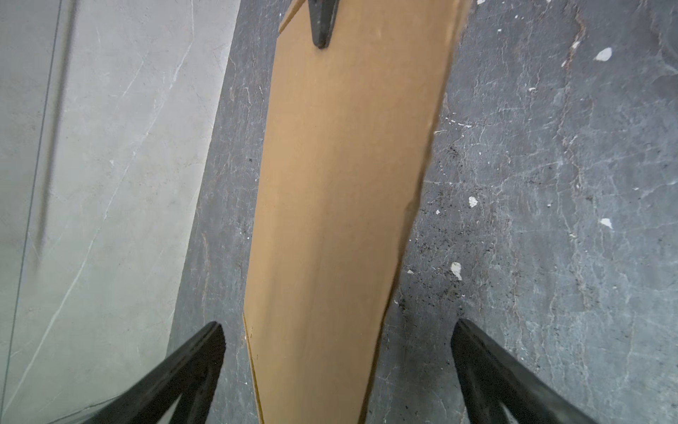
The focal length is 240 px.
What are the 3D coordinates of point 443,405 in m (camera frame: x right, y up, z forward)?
(0.083, -0.150, 0.187)

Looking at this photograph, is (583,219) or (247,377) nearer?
(583,219)

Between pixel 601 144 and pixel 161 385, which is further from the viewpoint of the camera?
pixel 601 144

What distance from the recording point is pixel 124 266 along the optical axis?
0.480m

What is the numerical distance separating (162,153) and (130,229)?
155mm

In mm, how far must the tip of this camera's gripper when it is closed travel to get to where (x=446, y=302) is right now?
135

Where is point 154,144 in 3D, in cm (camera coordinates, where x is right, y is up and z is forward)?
(-36.1, 10.3, 46.4)

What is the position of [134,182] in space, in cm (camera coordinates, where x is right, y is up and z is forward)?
(-39.4, 3.3, 45.6)

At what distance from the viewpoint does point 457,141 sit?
0.198 metres

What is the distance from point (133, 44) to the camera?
40.9cm

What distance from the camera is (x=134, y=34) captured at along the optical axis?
16.02 inches

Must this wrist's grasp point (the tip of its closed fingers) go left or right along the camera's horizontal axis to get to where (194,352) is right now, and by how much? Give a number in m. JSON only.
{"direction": "left", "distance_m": 0.049}

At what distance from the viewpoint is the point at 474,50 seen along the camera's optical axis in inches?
7.75

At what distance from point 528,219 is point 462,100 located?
10.1cm

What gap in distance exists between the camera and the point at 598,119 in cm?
14.9

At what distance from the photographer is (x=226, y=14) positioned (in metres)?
0.495

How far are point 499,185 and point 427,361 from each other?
145mm

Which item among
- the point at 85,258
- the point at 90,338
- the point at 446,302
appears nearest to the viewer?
the point at 446,302

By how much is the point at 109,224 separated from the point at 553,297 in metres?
0.641

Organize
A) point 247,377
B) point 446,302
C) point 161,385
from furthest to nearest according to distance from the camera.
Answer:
point 247,377
point 446,302
point 161,385

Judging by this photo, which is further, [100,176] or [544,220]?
[100,176]

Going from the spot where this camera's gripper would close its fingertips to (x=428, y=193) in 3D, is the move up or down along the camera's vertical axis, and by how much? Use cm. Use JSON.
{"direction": "up", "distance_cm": 5.7}

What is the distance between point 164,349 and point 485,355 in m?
0.748

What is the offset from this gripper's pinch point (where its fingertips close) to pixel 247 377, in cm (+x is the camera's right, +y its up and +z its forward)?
(-13.4, -19.2, 25.4)

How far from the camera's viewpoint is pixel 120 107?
0.418 metres

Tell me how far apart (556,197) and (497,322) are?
9.0 centimetres

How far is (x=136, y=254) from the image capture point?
489mm
